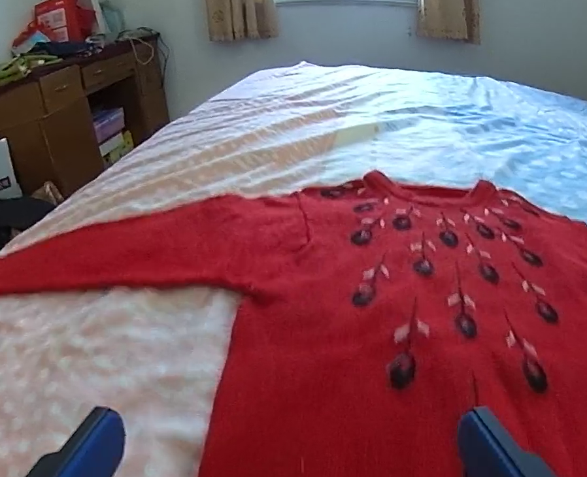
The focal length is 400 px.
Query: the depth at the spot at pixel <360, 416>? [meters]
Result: 0.224 m
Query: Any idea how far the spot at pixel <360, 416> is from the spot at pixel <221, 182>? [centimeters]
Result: 34.5 cm
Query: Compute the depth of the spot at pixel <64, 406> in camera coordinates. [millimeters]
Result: 228 mm
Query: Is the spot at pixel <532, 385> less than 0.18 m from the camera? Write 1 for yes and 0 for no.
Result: 0
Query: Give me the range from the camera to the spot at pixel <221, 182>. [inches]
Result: 19.3 in
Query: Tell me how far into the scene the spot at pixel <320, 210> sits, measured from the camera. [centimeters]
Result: 43.3 cm
